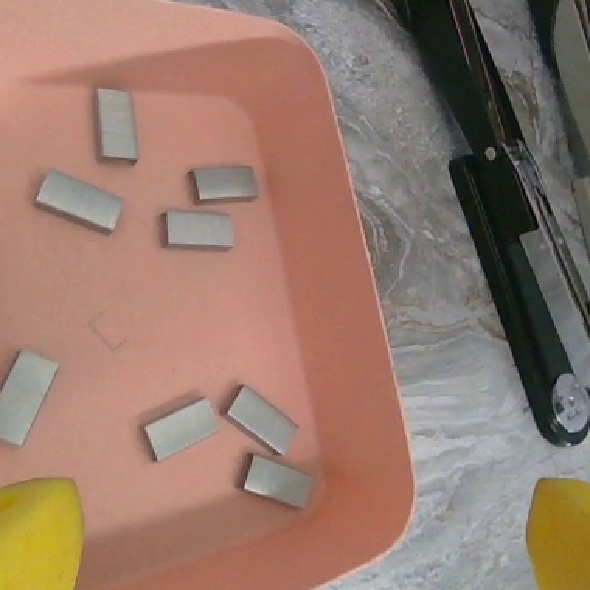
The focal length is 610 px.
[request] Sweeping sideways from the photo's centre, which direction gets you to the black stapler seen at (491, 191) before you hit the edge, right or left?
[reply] right
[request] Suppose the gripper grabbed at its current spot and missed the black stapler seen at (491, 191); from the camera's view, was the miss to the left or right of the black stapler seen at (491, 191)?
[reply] left
